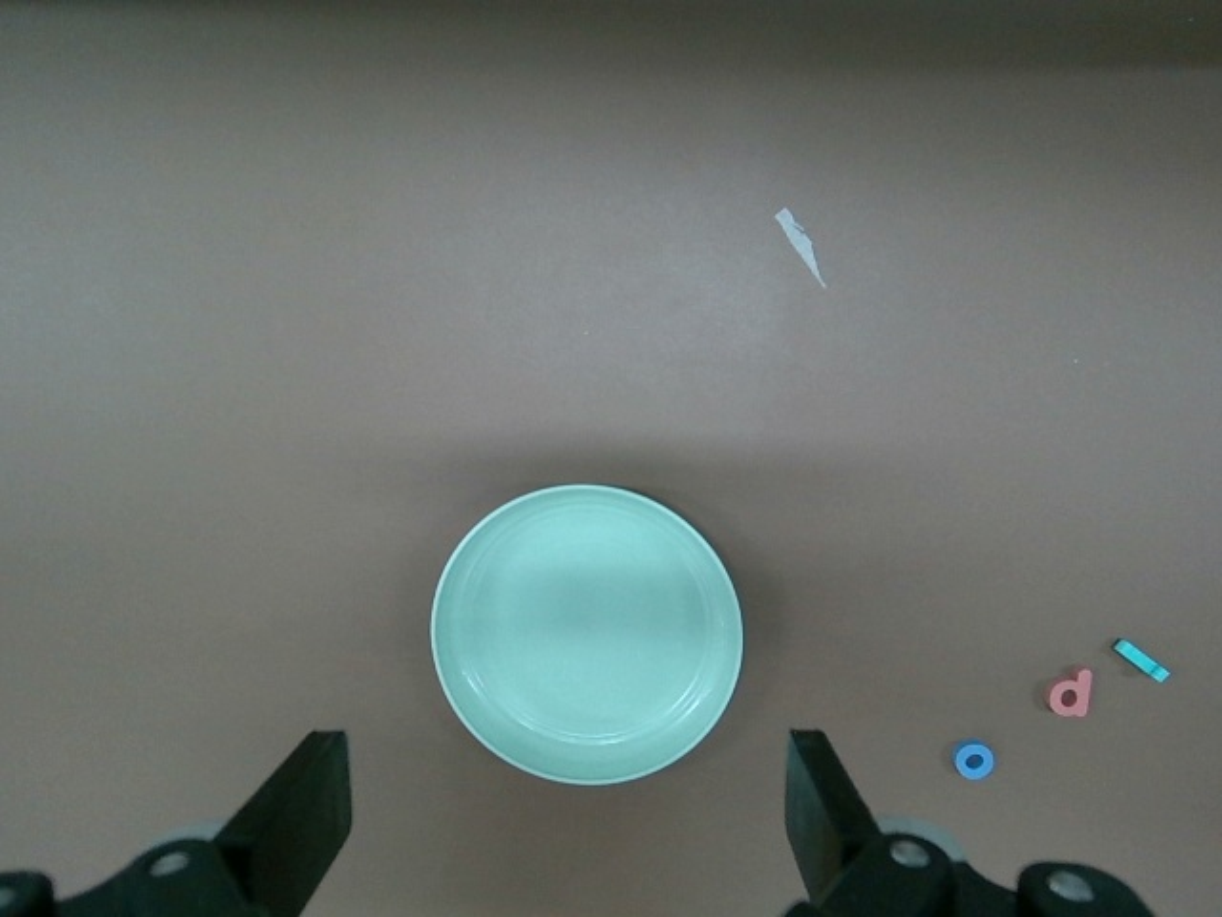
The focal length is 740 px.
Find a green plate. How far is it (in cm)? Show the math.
Position in the image: (587, 619)
Edge pixels: (432, 635), (741, 635)
Size in pixels = 741 − 432 = 309 px
Actual size ≈ 19.8 cm
Distance = focal length × actual size / size in pixels = 740 × 19.8 / 309 = 47.4 cm
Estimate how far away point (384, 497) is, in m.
0.489
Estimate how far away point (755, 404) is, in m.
0.467
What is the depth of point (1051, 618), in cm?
47.3
